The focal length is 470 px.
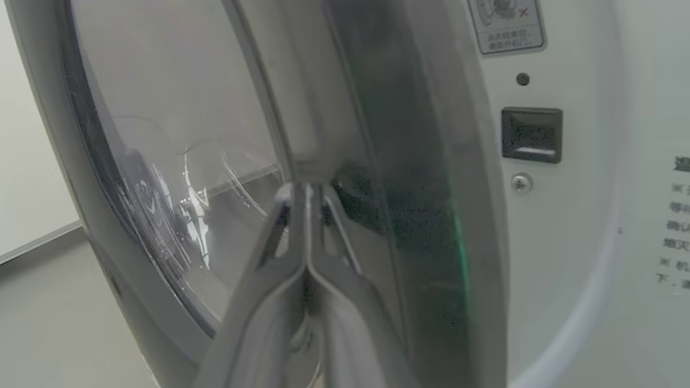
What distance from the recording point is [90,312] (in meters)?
0.88

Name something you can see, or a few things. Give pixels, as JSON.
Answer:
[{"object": "door", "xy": [154, 98]}]

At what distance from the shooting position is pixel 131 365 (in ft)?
2.40

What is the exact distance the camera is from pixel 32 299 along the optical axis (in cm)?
95.9

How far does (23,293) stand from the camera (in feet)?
3.21

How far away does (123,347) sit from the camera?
0.78 metres

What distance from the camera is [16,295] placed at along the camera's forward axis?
0.97 meters

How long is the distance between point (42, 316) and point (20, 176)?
0.33m

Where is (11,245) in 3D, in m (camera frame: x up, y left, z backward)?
(-0.120, 0.776, -0.998)

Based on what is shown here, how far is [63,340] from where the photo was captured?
815 millimetres

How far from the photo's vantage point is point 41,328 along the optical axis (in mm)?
856

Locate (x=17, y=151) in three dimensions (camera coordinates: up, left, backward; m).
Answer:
(0.097, 0.740, -0.969)
